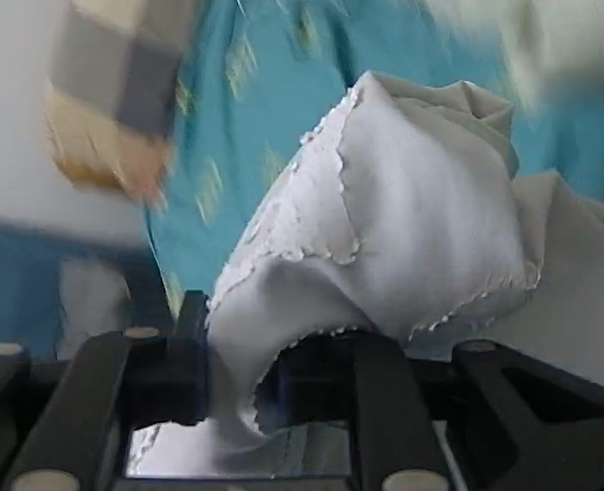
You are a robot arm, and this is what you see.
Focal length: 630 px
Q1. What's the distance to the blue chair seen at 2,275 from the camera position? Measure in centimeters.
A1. 144.0 cm or so.

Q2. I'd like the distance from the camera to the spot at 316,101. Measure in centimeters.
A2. The depth is 67.2 cm.

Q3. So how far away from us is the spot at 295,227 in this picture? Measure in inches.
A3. I'd estimate 4.1 in.

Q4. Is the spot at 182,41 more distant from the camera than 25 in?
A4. Yes

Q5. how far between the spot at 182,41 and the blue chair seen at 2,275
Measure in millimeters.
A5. 809 mm or so.

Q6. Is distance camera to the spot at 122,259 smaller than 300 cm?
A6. Yes

